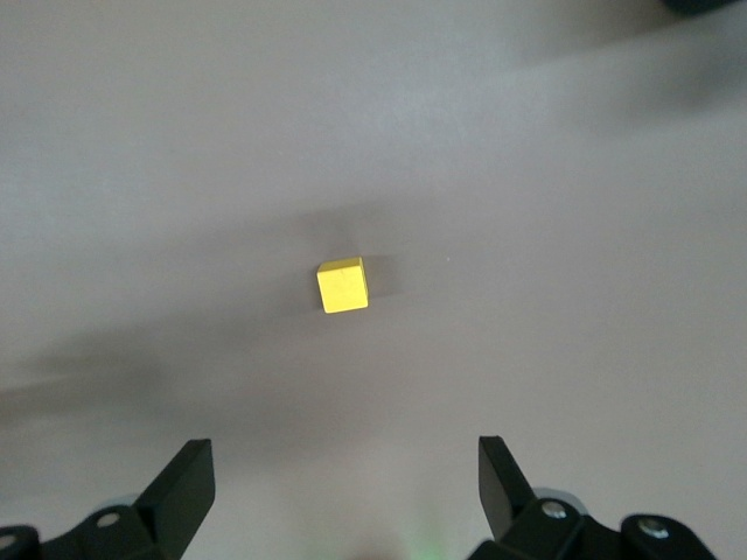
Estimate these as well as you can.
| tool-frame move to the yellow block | Left by 2.2 cm, up by 1.3 cm, forward by 34.3 cm |
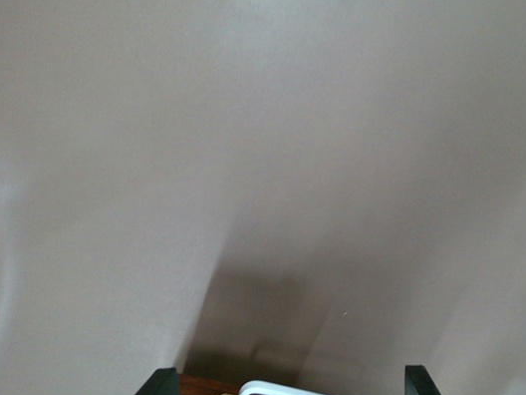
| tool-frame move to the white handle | Left by 5.1 cm, down by 13.1 cm, forward by 22.8 cm |
